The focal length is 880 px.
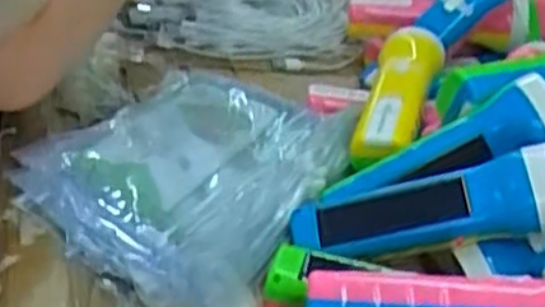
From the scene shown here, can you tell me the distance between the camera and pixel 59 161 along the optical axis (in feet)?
1.93

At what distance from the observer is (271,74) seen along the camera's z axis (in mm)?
851

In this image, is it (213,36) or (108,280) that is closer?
(108,280)

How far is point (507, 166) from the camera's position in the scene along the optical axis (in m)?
0.55

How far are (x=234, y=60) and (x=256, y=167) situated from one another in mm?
239

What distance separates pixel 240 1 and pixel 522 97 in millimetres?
441

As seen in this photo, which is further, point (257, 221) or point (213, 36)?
point (213, 36)

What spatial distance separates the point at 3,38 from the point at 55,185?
10.0 centimetres

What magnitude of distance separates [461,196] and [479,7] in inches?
12.21

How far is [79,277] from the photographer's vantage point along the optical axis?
1.698ft

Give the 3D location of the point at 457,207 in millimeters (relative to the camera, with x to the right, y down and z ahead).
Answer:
(112, 33, 551)

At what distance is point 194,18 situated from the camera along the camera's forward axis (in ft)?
2.81

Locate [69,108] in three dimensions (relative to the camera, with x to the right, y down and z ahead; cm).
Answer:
(-17.4, -3.8, 74.5)

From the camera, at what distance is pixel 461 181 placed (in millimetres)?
544

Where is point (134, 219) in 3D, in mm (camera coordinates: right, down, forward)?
(-89, 42, 559)

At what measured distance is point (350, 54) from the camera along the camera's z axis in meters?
0.91

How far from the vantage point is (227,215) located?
584 mm

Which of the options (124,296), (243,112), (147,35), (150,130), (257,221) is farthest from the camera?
(147,35)

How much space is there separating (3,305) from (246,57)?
45.0 cm

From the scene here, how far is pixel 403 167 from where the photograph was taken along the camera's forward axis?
0.60 m

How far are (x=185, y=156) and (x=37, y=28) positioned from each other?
137mm

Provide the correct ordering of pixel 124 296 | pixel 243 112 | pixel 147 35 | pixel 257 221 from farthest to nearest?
pixel 147 35 > pixel 243 112 > pixel 257 221 > pixel 124 296

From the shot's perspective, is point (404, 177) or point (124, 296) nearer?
point (124, 296)
